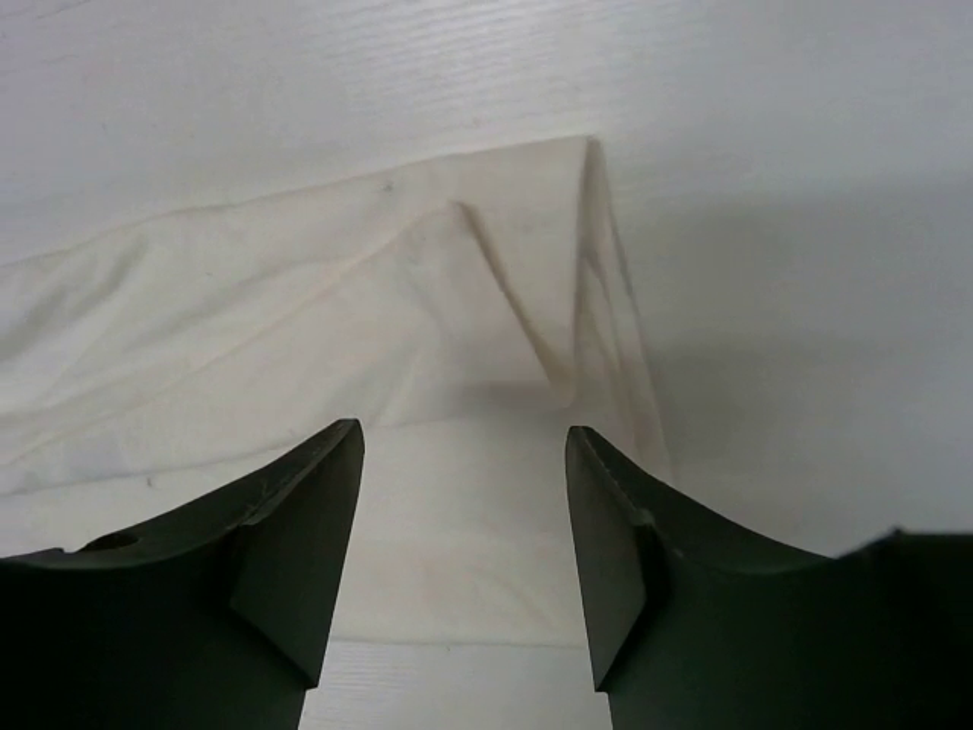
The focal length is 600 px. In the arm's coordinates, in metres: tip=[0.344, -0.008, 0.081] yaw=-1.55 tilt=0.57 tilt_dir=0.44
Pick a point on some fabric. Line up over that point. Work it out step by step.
Fabric: pixel (441, 300)
Going straight down, the gripper lands at: (520, 352)
Error right in the picture ≈ -0.029 m
Error up in the picture ≈ 0.018 m
Picture right, in the arm's axes = (cos(yaw), sin(yaw)) = (cos(-1.55), sin(-1.55)) = (0.021, -1.000)
Picture up, in the arm's axes = (-sin(yaw), cos(yaw)) = (1.000, 0.021)
Move = error right × picture right + error up × picture up = -0.029 × (0.021, -1.000) + 0.018 × (1.000, 0.021) = (0.017, 0.029) m
Target = tip + move = (0.344, -0.008) + (0.017, 0.029) = (0.361, 0.021) m
Length of the move = √(0.017² + 0.029²) = 0.034 m
Lined up already (within 0.02 m)? 0.034 ≥ 0.02, so no
